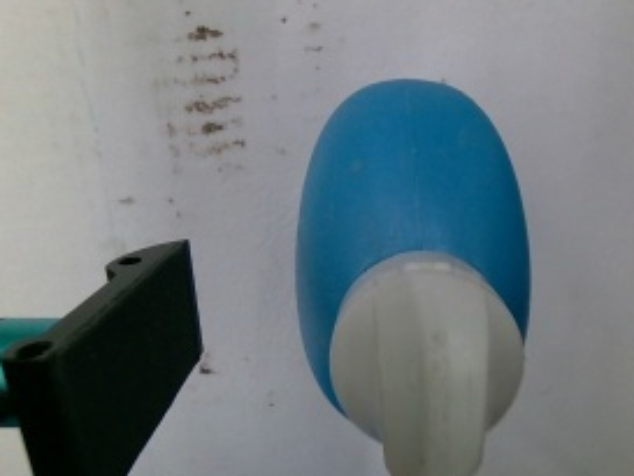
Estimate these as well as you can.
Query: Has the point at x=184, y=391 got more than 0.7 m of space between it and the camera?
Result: no
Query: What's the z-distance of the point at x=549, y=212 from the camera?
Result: 25.4 cm
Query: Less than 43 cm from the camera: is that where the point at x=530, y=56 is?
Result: yes
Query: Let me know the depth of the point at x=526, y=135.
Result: 24.9 cm
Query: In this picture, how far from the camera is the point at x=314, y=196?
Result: 10.9 cm
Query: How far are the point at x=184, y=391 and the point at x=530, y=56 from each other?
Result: 26.0 cm
